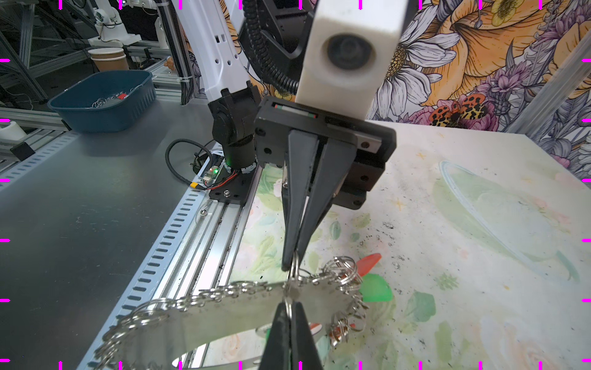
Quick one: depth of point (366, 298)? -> That's 11.0 inches.
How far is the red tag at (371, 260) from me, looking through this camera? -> I'd estimate 12.2 inches.
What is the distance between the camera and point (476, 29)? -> I'd estimate 19.5 inches.
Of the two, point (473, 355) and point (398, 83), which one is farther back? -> I think point (398, 83).
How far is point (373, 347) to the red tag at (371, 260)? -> That's roughly 4.1 inches.
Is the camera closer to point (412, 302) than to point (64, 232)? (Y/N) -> Y
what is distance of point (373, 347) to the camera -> Looks like 9.6 inches.
